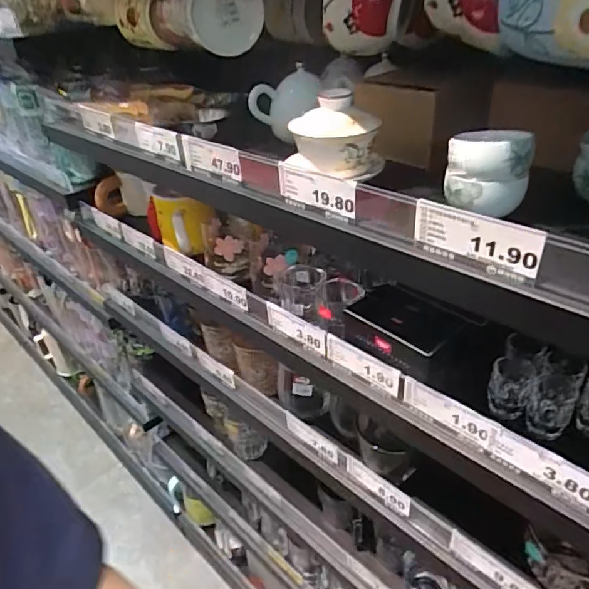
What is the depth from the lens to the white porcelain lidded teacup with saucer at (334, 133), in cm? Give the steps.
Opposite edges: (310, 110), (369, 169)
True span across the line of sight: about 7.7 cm
Span in pixels = sqrt((369 - 310)^2 + (169 - 110)^2) = 83 px
Focal length: about 490 px
Depth = focal length * true span / span in pixels = 490 * 7.7 / 83 = 45.5 cm
